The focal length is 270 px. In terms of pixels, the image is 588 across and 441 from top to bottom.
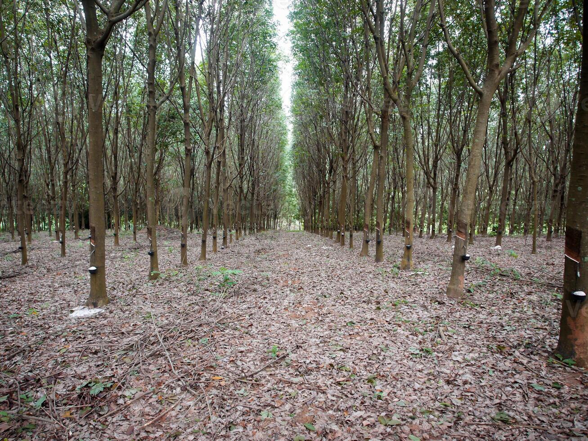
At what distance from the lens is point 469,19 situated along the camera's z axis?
885cm

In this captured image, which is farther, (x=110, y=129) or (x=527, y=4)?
(x=110, y=129)

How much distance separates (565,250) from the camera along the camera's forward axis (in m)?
3.24

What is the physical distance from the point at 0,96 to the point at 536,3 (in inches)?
694

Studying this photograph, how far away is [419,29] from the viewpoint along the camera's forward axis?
950 centimetres

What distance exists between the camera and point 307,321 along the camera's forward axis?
200 inches

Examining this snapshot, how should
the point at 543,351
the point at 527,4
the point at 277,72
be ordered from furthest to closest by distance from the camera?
1. the point at 277,72
2. the point at 527,4
3. the point at 543,351

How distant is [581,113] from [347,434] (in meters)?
4.41

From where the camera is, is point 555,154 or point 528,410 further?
point 555,154

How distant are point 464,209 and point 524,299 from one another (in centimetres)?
210

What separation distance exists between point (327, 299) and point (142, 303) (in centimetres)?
406

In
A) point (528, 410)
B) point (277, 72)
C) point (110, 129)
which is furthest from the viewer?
point (110, 129)

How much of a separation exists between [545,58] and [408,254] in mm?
10626

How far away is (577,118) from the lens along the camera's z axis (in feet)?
10.4

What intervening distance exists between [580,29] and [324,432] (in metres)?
9.16

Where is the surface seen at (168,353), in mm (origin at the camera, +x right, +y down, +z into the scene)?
(-1776, 1887, 3832)

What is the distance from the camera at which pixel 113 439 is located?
8.35ft

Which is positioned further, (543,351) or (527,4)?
(527,4)

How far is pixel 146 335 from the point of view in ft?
14.2

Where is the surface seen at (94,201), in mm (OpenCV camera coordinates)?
(-3872, -362, 5250)

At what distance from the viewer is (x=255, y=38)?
13688 mm

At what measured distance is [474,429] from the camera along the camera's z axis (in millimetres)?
2561

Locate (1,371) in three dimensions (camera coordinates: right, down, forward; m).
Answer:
(-3.54, 1.83, 3.28)
